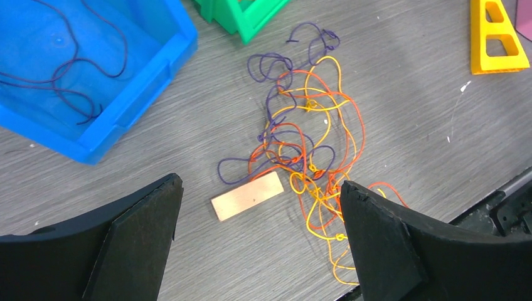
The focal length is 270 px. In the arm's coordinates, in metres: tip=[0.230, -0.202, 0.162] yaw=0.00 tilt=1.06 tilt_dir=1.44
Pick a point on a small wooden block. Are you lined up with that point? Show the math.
Small wooden block: pixel (255, 191)
Going straight down, the gripper lands at: (231, 190)
Offset right in the image ≈ 0.025 m
Offset up in the image ≈ -0.001 m
Image right, in the arm's axes = (cos(yaw), sin(yaw)) = (cos(0.00), sin(0.00)) = (1.000, 0.000)
Image up, in the arm's axes = (-sin(yaw), cos(yaw)) = (0.000, 1.000)
Move = offset right × image right + offset up × image up = 0.025 × (1.000, 0.000) + (-0.001) × (0.000, 1.000) = (0.025, -0.001) m
New position = tip + move = (0.230, -0.202) + (0.025, -0.001) = (0.255, -0.203) m
Length of the move = √(0.025² + (-0.001)²) = 0.025 m
Lined up (within 0.02 m)? 0.025 ≥ 0.02, so no
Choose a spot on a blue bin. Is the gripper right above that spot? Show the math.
Blue bin: pixel (37, 45)
Going straight down, the gripper lands at: (231, 190)
Offset right in the image ≈ -0.193 m
Offset up in the image ≈ 0.139 m
Image right, in the arm's axes = (cos(yaw), sin(yaw)) = (cos(0.00), sin(0.00)) = (1.000, 0.000)
Image up, in the arm's axes = (-sin(yaw), cos(yaw)) = (0.000, 1.000)
Move = offset right × image right + offset up × image up = -0.193 × (1.000, 0.000) + 0.139 × (0.000, 1.000) = (-0.193, 0.139) m
New position = tip + move = (0.230, -0.202) + (-0.193, 0.139) = (0.037, -0.063) m
Length of the move = √((-0.193)² + 0.139²) = 0.238 m
Lined up (within 0.02 m)? 0.238 ≥ 0.02, so no
